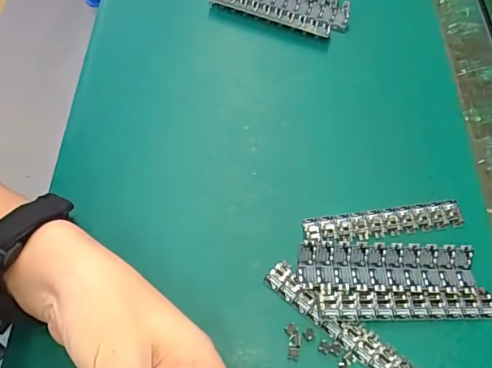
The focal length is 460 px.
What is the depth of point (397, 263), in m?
0.28
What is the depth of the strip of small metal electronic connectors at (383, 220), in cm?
30.4
